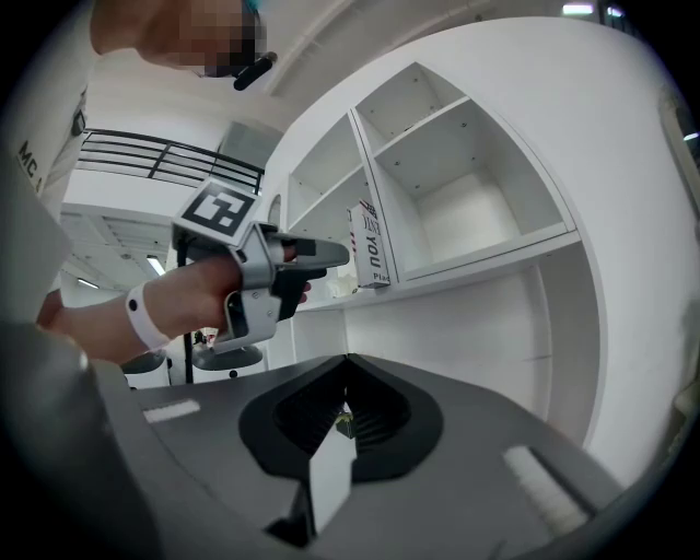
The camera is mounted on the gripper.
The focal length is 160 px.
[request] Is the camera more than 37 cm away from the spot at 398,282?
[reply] No
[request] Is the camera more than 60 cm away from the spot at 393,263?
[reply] No
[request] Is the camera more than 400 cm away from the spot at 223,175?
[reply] No
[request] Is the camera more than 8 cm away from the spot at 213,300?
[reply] Yes
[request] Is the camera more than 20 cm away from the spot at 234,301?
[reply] No
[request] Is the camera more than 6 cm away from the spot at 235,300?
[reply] Yes
